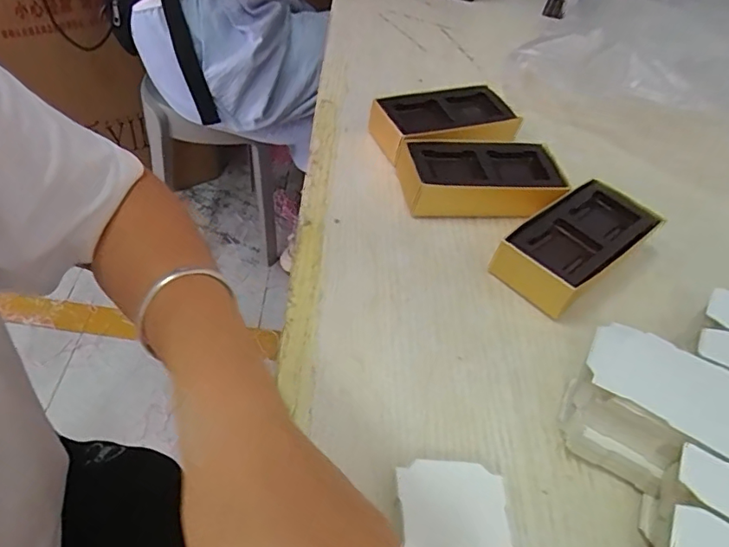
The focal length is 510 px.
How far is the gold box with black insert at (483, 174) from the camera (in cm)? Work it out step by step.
Edge pixels: (398, 178), (567, 180)
Physical size ≈ 13.1 cm
Apparent size = √((567 - 398)² + (180 - 178)²) = 169 px
Distance = focal length · physical size / apparent size = 510 · 13.1 / 169 = 39.5 cm
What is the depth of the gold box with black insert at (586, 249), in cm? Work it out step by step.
Edge pixels: (516, 292), (623, 194)
Physical size ≈ 10.2 cm
Apparent size = √((623 - 516)² + (292 - 194)²) = 145 px
Distance = focal length · physical size / apparent size = 510 · 10.2 / 145 = 35.9 cm
